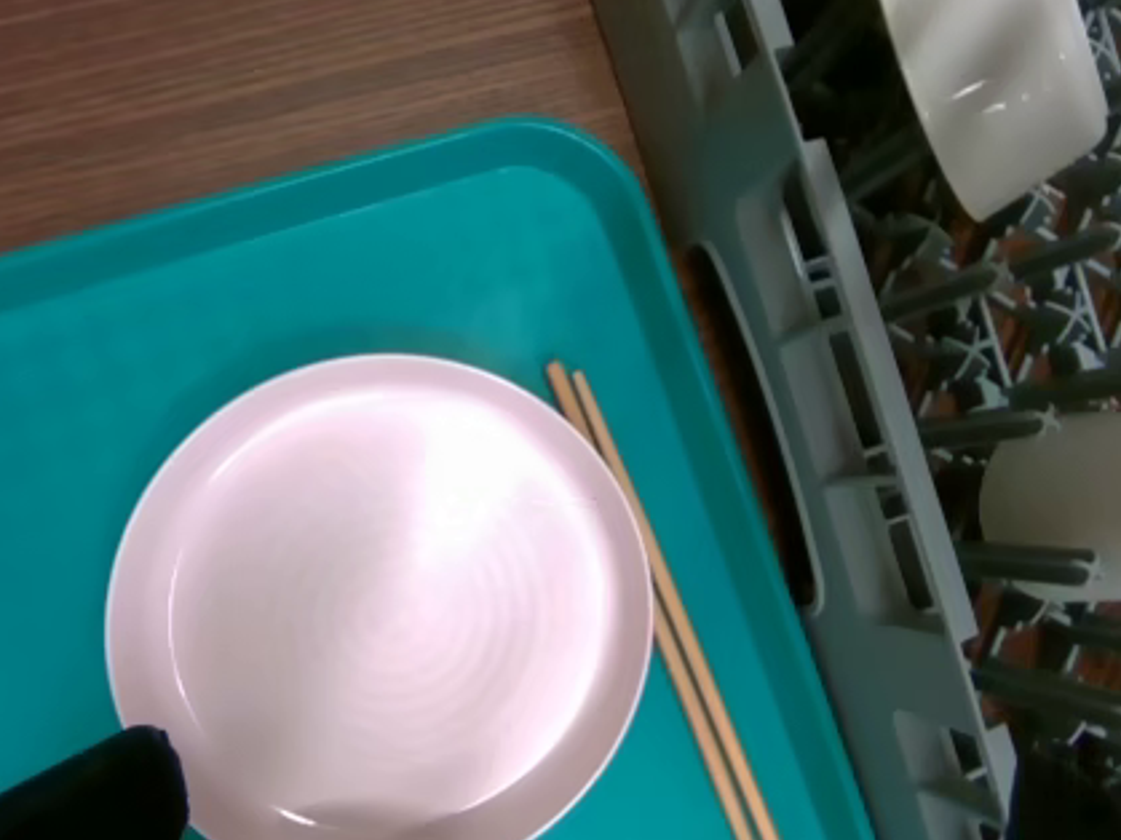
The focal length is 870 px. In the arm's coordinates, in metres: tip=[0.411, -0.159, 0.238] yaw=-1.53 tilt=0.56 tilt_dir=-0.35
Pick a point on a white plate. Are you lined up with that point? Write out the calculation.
White plate: pixel (378, 638)
Where the gripper would land: (447, 595)
Offset right in the image ≈ -0.025 m
Offset up in the image ≈ -0.015 m
Image right, in the arm's axes = (cos(yaw), sin(yaw)) = (cos(-1.53), sin(-1.53)) = (0.041, -0.999)
Image up, in the arm's axes = (-sin(yaw), cos(yaw)) = (0.999, 0.041)
Move = offset right * image right + offset up * image up = -0.025 * (0.041, -0.999) + (-0.015) * (0.999, 0.041) = (-0.016, 0.024) m
Target = tip + move = (0.411, -0.159) + (-0.016, 0.024) = (0.395, -0.135) m
Length of the move = sqrt((-0.016)^2 + 0.024^2) = 0.029 m
Lined up (within 0.02 m)? 0.029 >= 0.02, so no
